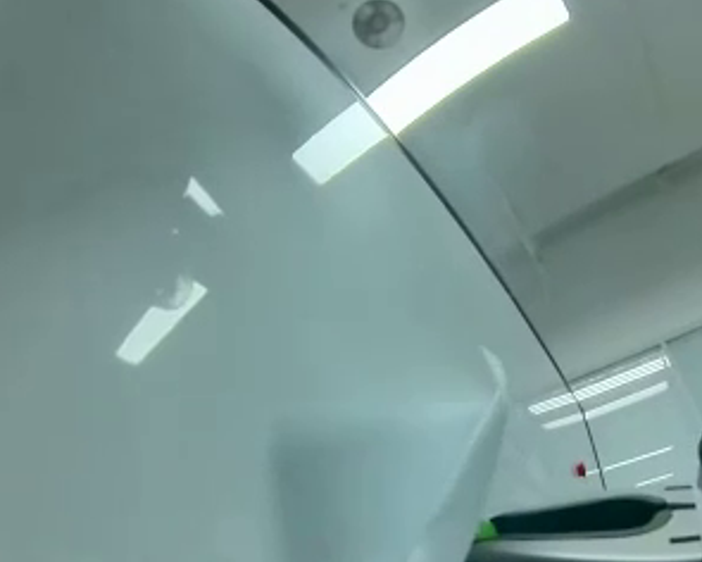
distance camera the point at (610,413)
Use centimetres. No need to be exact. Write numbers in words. One hundred fifty-two centimetres
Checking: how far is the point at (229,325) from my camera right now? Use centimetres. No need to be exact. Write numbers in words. Eleven centimetres
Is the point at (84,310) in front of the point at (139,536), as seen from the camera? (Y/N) N
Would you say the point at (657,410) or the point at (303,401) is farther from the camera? The point at (657,410)
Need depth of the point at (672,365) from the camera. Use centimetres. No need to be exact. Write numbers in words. One hundred thirty-eight centimetres
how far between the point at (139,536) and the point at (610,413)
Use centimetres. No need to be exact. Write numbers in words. Two hundred thirteen centimetres
